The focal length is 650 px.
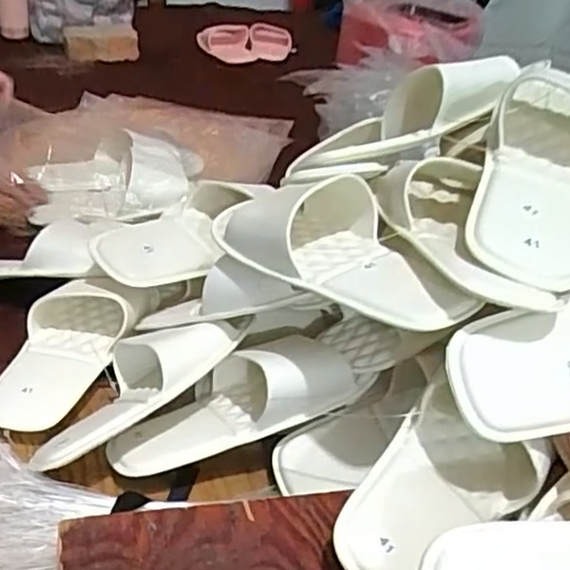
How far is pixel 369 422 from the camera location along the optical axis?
52.3cm

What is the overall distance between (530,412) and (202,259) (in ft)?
1.043

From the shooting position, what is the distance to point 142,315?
0.614 meters

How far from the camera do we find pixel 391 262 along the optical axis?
1.624 feet

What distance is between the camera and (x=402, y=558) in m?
0.391

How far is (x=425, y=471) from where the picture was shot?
0.436m

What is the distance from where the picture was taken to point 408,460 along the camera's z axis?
17.13 inches

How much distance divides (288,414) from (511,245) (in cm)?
19.3

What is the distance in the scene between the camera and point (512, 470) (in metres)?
0.455

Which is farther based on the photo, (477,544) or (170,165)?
(170,165)

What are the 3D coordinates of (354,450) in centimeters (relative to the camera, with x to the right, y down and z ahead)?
(5.3, 12.9, 50.7)

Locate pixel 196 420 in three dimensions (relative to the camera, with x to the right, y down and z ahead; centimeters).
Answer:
(-7.4, 11.2, 52.7)

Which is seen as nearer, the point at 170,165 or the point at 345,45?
the point at 170,165

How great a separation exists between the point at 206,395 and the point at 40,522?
0.198m

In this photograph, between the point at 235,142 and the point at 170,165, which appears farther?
the point at 235,142

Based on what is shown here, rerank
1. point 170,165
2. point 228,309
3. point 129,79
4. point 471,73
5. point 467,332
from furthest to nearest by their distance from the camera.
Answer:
point 129,79
point 170,165
point 471,73
point 228,309
point 467,332

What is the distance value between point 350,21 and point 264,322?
1.174 m

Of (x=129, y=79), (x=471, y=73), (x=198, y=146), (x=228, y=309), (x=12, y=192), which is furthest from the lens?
(x=129, y=79)

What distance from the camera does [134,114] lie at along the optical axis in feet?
3.674

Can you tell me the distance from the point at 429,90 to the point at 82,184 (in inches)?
17.56

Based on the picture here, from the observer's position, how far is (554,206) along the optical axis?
19.01 inches

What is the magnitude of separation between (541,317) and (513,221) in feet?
0.218

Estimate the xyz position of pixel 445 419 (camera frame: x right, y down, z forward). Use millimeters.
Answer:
(109, 94, 464)
